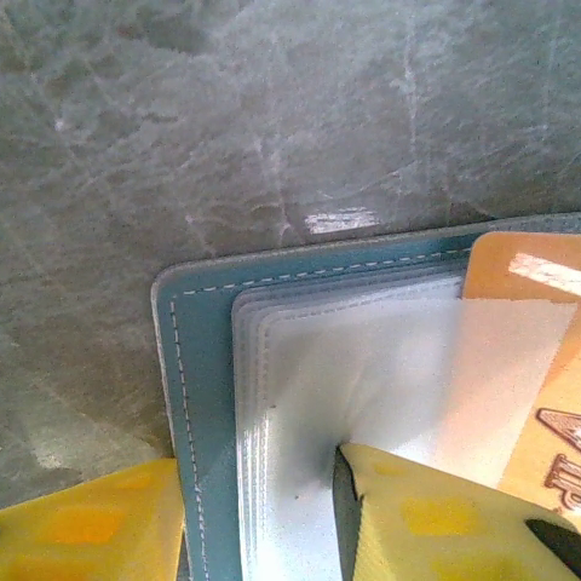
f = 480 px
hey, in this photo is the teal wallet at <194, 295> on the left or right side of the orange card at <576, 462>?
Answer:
Left.
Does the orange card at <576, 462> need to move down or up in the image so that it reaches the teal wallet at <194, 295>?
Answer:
Up.
